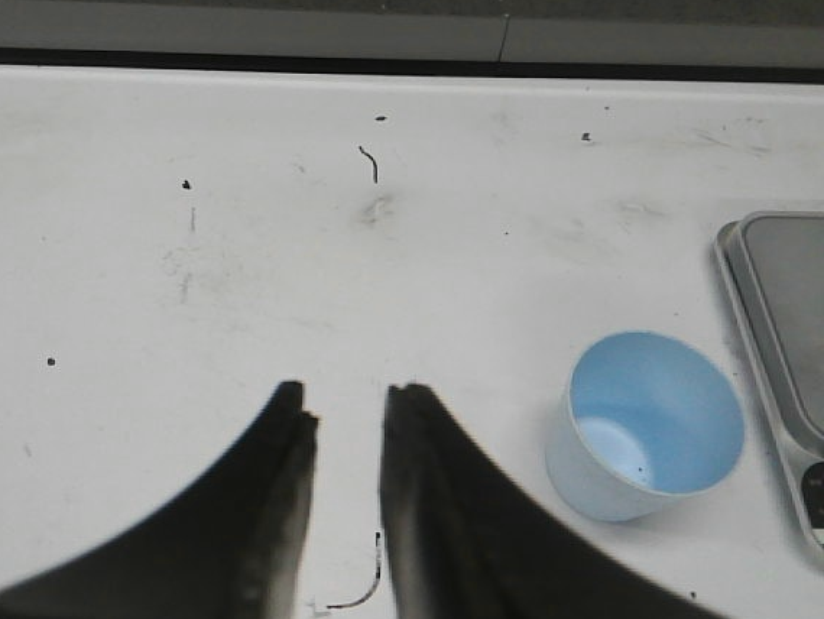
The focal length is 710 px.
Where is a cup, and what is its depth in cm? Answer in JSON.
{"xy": [645, 434], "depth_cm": 37.9}
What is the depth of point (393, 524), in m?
0.11
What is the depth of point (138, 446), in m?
0.38
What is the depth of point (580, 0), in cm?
47.8
